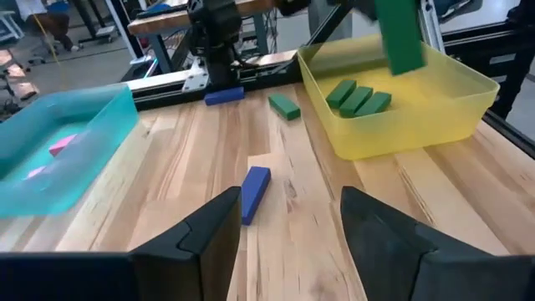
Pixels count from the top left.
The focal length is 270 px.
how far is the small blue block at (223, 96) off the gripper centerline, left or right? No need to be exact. 4 inches left
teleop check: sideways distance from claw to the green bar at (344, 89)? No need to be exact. 4 inches right
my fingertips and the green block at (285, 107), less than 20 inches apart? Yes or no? yes
